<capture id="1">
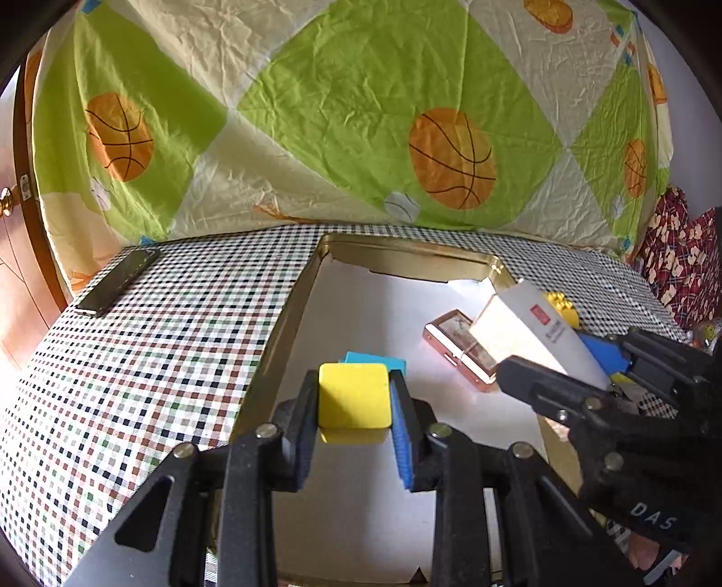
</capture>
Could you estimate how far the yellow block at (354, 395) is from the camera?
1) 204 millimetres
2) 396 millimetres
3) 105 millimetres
3
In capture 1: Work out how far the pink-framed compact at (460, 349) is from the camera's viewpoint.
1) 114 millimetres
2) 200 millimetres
2
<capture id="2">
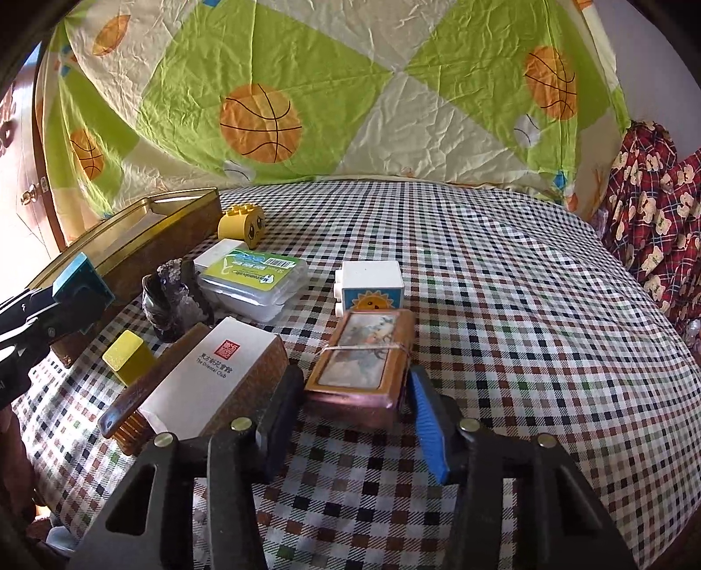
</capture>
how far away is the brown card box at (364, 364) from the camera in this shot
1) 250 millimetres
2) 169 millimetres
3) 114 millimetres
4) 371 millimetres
3
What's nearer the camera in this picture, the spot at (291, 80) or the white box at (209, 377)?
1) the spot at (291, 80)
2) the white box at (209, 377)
2
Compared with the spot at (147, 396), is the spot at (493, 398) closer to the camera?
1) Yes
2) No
2
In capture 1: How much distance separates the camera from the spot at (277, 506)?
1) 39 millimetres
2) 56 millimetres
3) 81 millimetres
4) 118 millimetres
4
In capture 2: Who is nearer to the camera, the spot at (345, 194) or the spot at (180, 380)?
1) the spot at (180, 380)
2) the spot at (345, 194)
1
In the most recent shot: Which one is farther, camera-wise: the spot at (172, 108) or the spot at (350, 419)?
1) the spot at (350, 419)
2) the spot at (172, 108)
2
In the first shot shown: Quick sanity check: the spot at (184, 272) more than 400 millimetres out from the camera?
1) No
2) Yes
1
